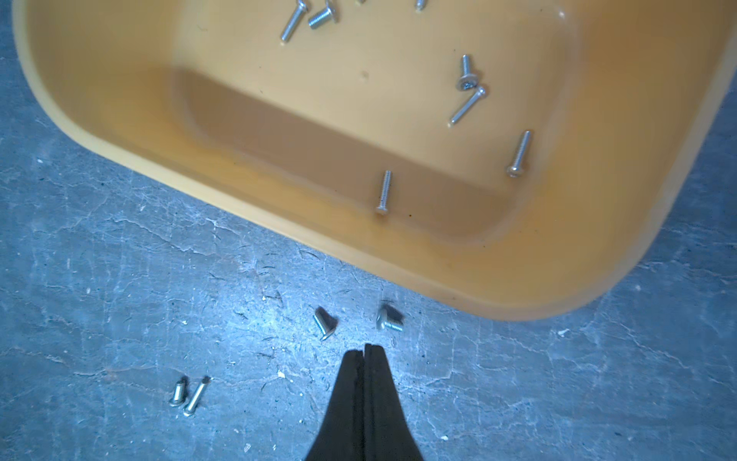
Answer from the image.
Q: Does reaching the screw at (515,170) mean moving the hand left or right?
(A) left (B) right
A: (B)
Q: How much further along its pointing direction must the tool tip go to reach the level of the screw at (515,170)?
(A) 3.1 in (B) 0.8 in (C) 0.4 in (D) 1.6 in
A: (A)
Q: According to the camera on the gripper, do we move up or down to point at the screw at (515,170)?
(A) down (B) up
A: (B)
